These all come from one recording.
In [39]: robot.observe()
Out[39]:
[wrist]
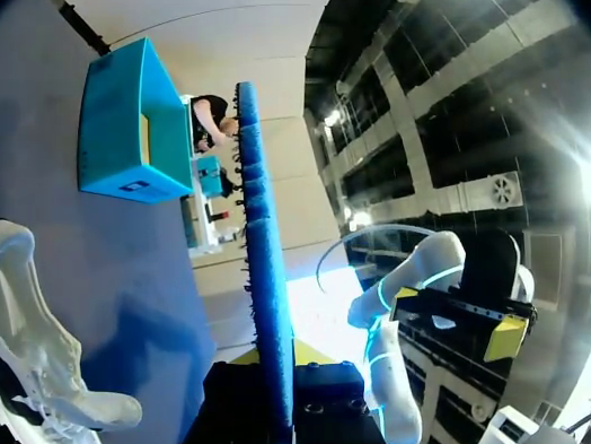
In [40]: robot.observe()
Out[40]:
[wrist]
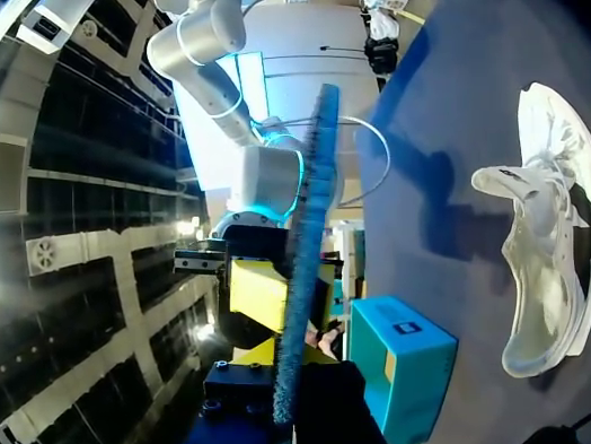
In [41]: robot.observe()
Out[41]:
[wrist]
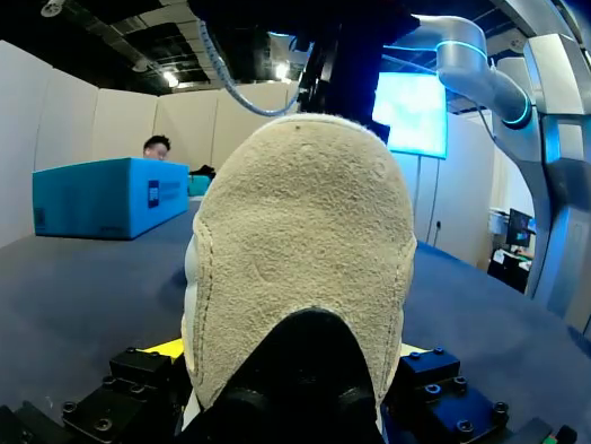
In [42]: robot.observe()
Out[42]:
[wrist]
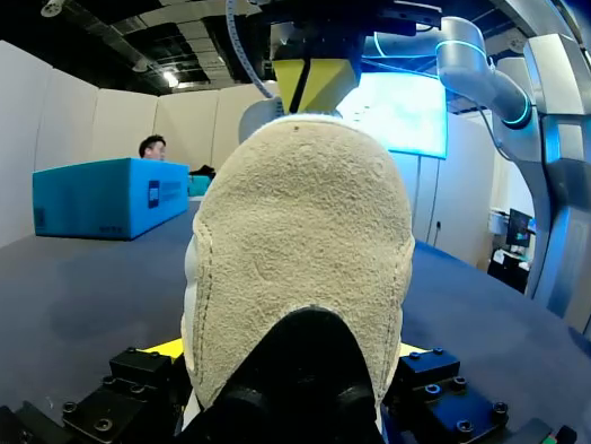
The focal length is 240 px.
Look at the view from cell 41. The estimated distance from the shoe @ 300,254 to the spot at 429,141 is 174 cm.
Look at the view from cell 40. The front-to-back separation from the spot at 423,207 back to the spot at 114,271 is 267 cm.
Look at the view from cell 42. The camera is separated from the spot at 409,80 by 142 cm.
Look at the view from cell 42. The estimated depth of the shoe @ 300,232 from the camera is 6 cm.
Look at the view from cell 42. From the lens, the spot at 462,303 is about 22 cm away.
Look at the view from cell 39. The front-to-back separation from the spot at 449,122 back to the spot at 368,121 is 171 cm.
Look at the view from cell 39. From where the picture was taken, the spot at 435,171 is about 358 cm away.
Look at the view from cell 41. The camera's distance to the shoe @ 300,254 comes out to 6 cm.
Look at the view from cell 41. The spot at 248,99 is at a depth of 223 cm.
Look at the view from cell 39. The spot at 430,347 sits 408 cm from the camera.
